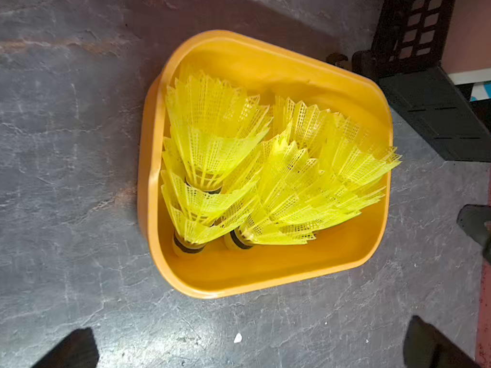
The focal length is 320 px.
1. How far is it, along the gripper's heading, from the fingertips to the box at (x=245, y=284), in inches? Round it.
4 inches.
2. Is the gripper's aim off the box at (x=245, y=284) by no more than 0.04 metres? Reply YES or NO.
NO.
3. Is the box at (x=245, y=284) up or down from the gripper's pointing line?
Down.
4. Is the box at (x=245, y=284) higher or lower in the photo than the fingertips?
Higher.
